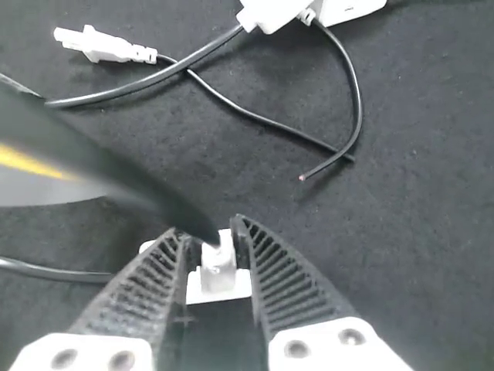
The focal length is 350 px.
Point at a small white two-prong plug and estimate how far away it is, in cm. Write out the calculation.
Position in the image: (112, 48)
Opposite edges: (99, 60), (109, 35)
Size in pixels = sqrt((109 - 99)**2 + (60 - 35)**2) = 27 px
Physical size ~ 1.6 cm
Distance = focal length * physical size / size in pixels = 350 * 1.6 / 27 = 20.7 cm
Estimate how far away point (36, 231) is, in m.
0.173
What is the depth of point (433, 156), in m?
0.189
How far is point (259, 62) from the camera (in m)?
0.208
